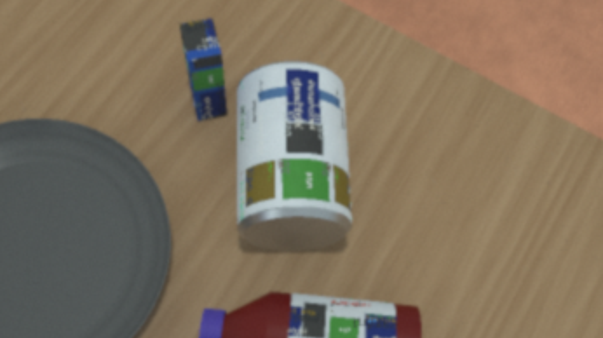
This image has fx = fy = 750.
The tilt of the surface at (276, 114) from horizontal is 18°.
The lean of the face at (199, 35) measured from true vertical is 90°.
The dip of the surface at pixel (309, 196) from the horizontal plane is 13°.
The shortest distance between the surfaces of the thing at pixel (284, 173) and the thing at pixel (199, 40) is 0.8 centimeters.
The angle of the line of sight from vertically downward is 25°.
